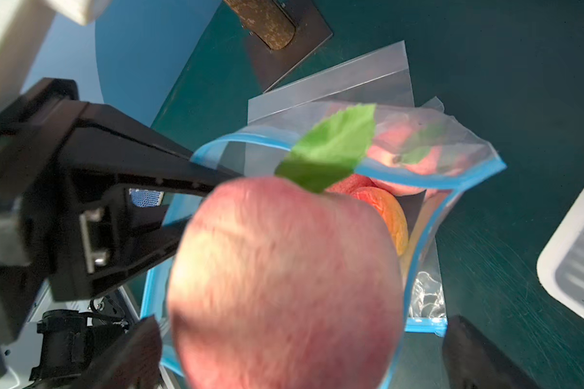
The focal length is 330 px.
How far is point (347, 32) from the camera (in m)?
0.50
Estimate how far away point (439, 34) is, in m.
0.41
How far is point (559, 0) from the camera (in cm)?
34.9
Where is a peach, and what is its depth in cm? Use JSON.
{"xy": [264, 348], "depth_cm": 8.6}
